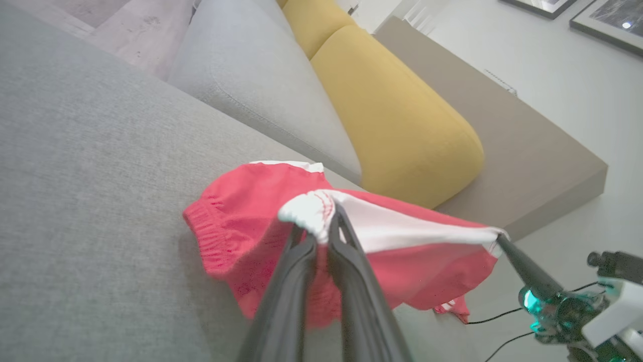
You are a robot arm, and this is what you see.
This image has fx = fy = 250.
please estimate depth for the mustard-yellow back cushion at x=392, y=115 Around 35.6 inches
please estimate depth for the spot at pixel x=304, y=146 Around 25.3 inches
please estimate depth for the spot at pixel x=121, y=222 Around 6.5 inches
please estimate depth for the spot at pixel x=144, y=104 Around 9.9 inches
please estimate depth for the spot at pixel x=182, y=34 Around 48.6 inches
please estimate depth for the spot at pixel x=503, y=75 Around 48.1 inches
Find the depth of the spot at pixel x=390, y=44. Around 59.4 inches
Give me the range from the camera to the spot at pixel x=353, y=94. Around 43.5 inches
